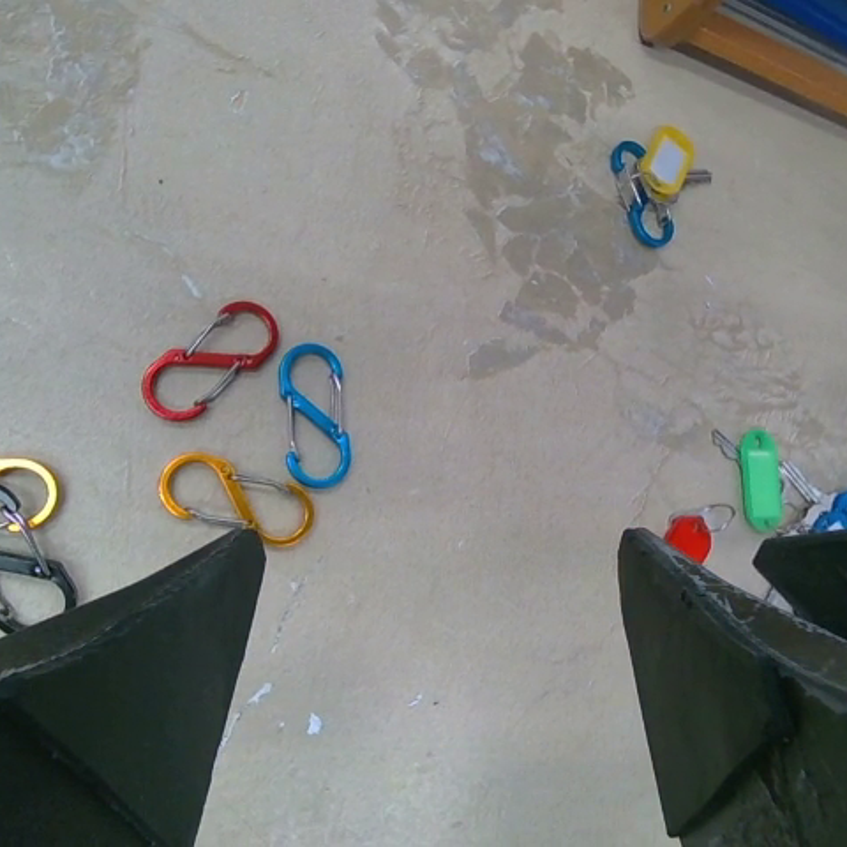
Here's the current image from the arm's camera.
[request] Which way would a fan aimed from the yellow clip at (168, 494) at the yellow tag at (669, 157) push the air, right or left as seen by the camera?
[reply] Right.
[request] Which way must the camera pan, left or right, for the yellow clip at (168, 494) to leave the frame without ever passing the middle?
[reply] Right.
[request] If the yellow tag at (669, 157) were spun around to face directly away from the blue clip at (323, 422), which side of the picture would it be facing, left or right?
[reply] Right.
[request] Is the red clip at (182, 357) the wrong answer to 'which is more to the right in this image, the red clip at (182, 357) or the blue clip at (323, 422)?'
[reply] Yes.
[request] To tow the red clip at (182, 357) closer to the centre of the photo, which side of it should the rope be tied to, right or left?
[reply] Right.
